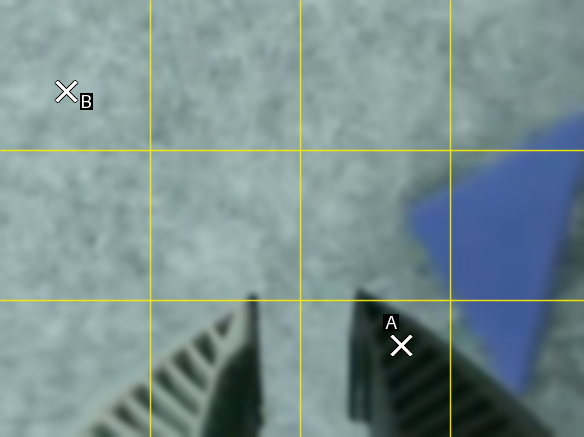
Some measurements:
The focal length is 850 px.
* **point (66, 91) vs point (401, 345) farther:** point (66, 91)
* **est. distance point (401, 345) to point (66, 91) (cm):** 11.8
